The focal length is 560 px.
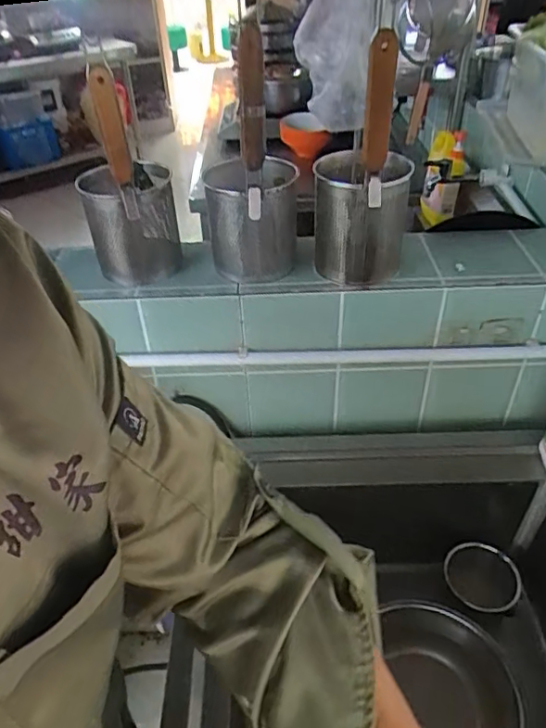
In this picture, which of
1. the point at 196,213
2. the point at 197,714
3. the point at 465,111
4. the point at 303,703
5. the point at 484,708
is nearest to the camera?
the point at 303,703

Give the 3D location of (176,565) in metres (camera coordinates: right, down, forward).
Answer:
(-0.053, 0.111, 0.306)

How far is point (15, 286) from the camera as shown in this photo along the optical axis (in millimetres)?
208

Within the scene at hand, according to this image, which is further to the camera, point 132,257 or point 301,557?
point 132,257

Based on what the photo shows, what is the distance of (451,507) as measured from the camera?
88.4 cm

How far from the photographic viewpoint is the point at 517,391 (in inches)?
35.39

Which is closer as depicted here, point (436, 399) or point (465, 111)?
point (436, 399)

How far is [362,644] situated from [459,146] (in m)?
1.104

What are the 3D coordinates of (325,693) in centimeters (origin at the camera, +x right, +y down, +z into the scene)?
(2.8, 17.7, 29.9)

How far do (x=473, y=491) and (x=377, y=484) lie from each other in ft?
0.487

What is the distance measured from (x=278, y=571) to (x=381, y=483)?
55.2cm

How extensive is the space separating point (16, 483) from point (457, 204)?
49.73 inches

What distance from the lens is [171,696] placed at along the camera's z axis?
59.4 cm

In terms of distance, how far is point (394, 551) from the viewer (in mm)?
983

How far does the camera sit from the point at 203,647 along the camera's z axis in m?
0.351

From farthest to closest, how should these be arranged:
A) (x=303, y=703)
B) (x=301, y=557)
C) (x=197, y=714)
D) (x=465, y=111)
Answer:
(x=465, y=111), (x=197, y=714), (x=301, y=557), (x=303, y=703)

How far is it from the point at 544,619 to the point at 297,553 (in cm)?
75.1

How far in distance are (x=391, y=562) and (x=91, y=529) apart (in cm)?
87.5

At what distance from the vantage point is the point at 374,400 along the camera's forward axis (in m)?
0.927

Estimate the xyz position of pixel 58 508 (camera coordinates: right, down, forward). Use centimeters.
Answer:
(-8.3, 5.6, 21.6)

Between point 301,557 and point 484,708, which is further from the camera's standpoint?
point 484,708

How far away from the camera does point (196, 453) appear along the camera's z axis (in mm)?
321

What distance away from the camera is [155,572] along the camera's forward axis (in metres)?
0.303
